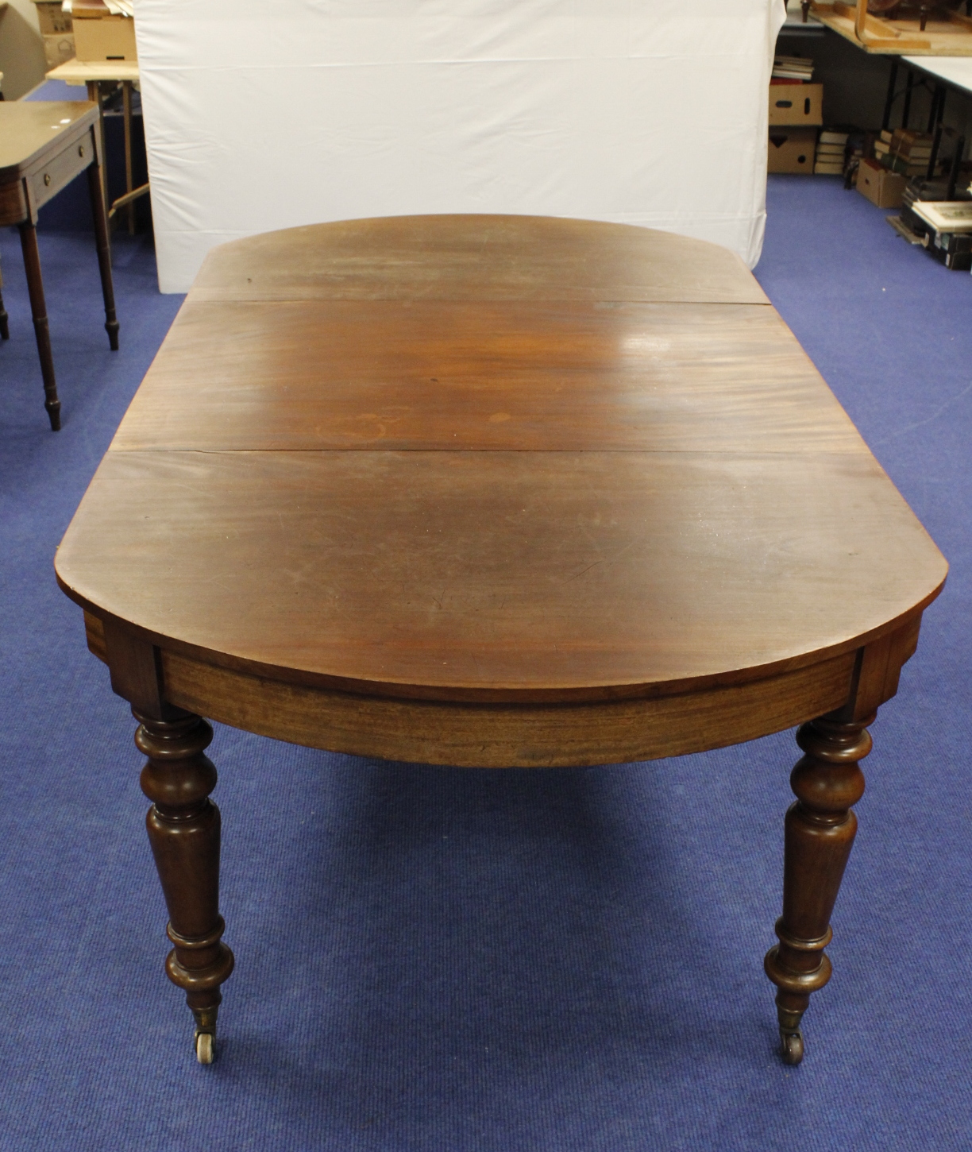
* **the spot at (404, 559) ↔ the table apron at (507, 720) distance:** 0.32 m.
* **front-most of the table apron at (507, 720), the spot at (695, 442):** The table apron at (507, 720).
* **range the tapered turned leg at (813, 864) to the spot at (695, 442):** 0.73 m.
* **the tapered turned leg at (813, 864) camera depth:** 2.83 m.
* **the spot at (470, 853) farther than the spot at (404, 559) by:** 0.79 m.
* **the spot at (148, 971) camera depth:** 3.19 m.
